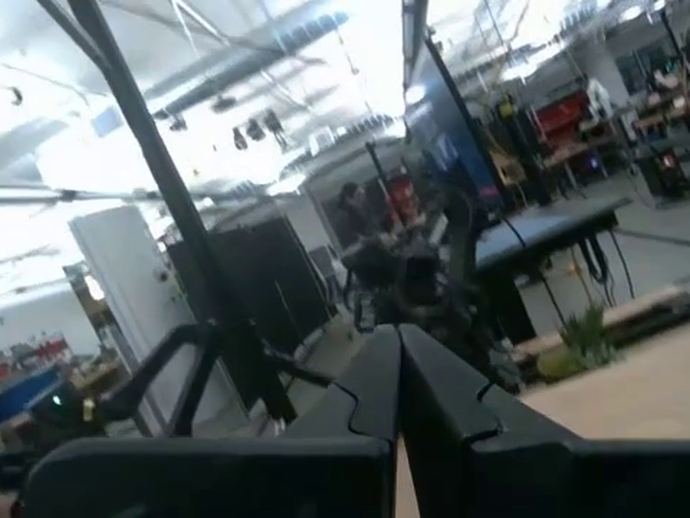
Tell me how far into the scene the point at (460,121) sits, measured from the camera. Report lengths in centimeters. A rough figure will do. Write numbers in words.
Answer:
One hundred thirteen centimetres.
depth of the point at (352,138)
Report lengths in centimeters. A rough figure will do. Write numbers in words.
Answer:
Four hundred seventy-one centimetres.
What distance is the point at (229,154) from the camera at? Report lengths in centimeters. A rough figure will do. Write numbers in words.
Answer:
Four hundred seventy-six centimetres.
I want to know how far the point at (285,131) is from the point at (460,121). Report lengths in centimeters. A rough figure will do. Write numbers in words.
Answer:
Three hundred eighty-two centimetres.
